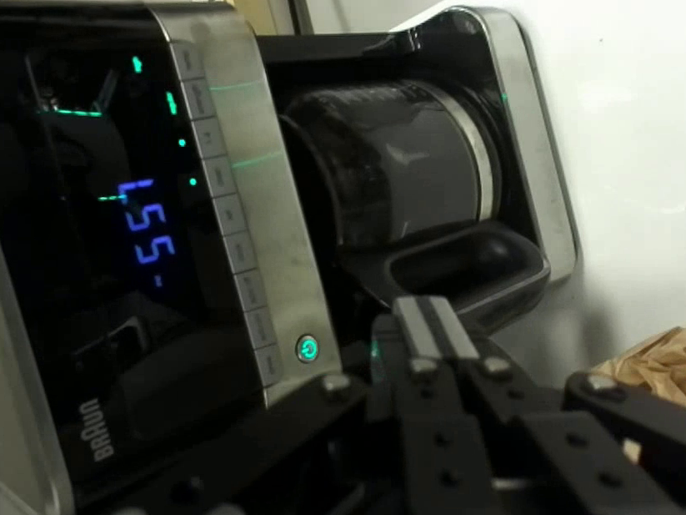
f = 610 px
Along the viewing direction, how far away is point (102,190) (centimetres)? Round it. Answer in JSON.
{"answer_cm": 22}
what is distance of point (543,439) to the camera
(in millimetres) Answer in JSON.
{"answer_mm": 100}
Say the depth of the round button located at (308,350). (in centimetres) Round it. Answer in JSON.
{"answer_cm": 27}
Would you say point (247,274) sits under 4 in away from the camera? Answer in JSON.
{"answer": false}
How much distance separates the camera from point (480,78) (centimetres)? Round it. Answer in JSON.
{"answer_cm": 40}
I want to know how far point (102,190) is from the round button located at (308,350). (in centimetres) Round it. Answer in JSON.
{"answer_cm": 11}
